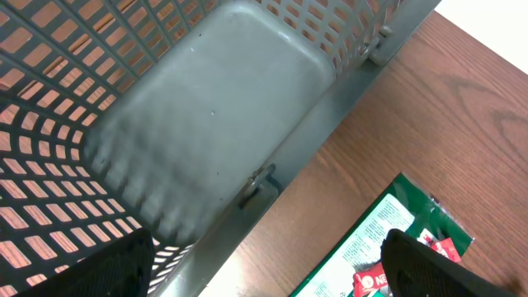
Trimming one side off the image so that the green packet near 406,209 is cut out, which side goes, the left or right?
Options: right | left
right
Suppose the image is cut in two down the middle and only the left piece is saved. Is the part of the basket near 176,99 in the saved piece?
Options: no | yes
yes
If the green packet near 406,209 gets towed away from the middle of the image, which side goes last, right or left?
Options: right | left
left
